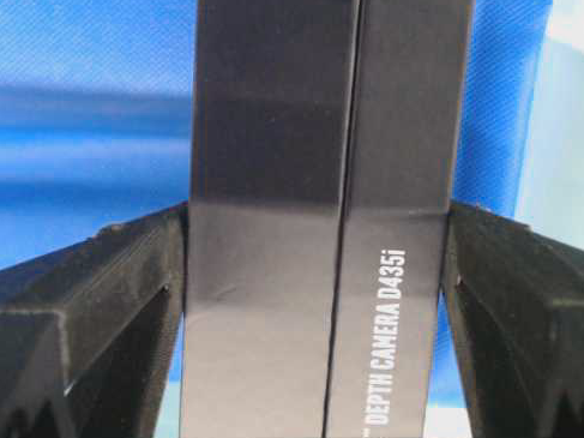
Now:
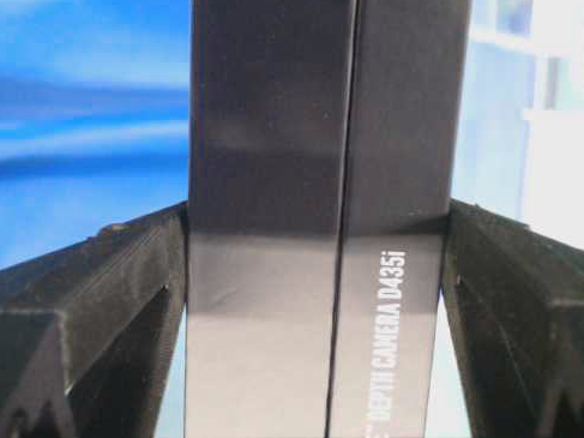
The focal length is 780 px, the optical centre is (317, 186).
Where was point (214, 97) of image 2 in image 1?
moved
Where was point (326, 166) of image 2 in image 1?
moved
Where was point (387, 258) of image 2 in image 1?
moved
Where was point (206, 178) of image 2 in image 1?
moved
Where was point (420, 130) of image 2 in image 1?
moved
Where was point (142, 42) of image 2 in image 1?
[48, 19]
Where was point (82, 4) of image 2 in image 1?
out of view
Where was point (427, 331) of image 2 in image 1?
moved
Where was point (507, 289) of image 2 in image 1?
on the gripper
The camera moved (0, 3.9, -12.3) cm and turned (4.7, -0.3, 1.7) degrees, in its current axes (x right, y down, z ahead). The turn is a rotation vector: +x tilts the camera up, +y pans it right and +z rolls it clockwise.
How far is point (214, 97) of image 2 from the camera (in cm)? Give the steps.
Match in image 1: it moved, so can't triangulate
Depth by eye ≈ 14.4 cm
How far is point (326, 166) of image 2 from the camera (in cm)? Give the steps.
Match in image 1: it moved, so can't triangulate
Depth by eye ≈ 14.7 cm
